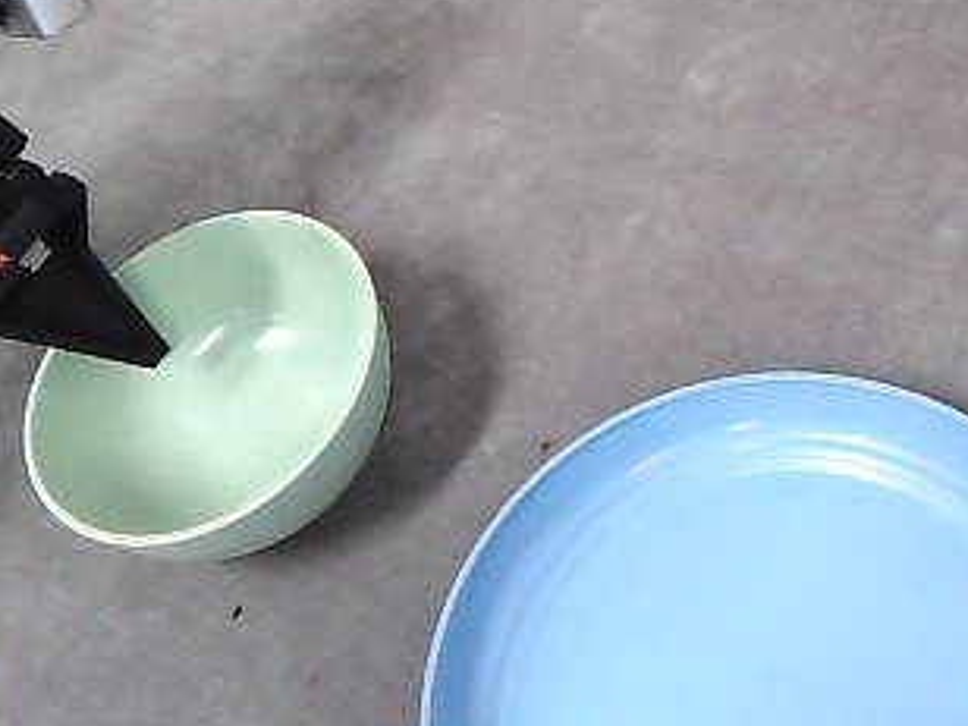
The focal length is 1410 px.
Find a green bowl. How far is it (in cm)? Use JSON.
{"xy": [199, 457], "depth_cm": 51.7}
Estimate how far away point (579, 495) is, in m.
0.447
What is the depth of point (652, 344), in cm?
49.3
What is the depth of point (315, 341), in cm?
52.3
